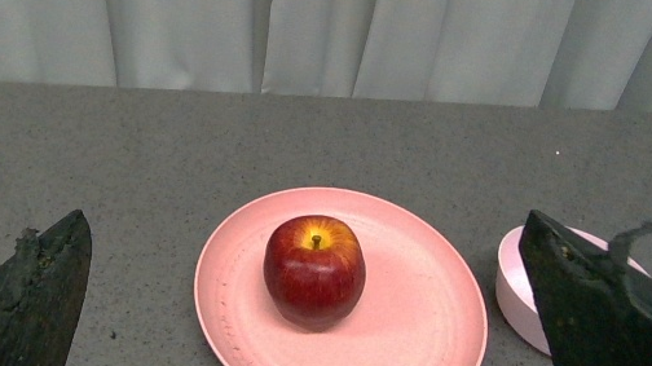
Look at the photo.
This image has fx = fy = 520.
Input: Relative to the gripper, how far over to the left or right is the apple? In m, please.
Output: 0.034 to the right
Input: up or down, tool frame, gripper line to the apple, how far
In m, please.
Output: 0.200 down
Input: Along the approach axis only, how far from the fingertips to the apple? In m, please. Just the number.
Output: 0.192
